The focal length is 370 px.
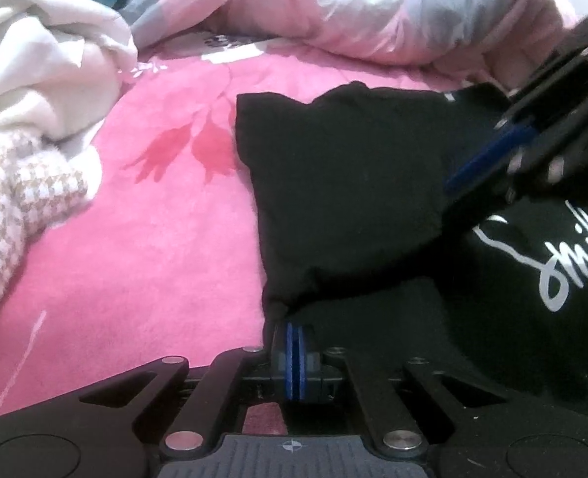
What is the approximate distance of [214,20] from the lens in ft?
1.695

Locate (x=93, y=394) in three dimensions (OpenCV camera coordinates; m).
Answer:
(-0.046, 0.035, 0.070)

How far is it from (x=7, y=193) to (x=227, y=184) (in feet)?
0.473

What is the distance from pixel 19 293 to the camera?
0.167 metres

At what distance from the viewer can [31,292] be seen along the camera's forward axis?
0.556ft

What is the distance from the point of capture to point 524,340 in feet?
0.526

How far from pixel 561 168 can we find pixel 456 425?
9.3 cm

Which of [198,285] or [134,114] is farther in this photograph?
[134,114]

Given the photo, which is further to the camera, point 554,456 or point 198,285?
point 198,285

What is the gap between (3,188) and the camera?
164mm

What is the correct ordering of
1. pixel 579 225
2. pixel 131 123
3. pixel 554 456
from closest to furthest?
1. pixel 554 456
2. pixel 579 225
3. pixel 131 123

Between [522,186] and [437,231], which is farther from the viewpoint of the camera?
[437,231]

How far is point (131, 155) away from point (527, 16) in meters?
0.396

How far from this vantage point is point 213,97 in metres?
0.339

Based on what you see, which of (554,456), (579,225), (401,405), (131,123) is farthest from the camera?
(131,123)

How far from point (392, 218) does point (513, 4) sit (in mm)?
278

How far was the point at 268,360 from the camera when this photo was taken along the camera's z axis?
0.113 metres

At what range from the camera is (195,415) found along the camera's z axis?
0.068m

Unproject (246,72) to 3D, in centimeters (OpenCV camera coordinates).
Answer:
(-5.4, -19.4, 39.3)

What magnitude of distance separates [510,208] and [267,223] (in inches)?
6.93

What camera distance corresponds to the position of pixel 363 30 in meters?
0.364

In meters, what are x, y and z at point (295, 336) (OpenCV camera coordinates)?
(0.001, 0.034, 0.125)

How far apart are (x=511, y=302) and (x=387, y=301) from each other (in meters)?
0.074
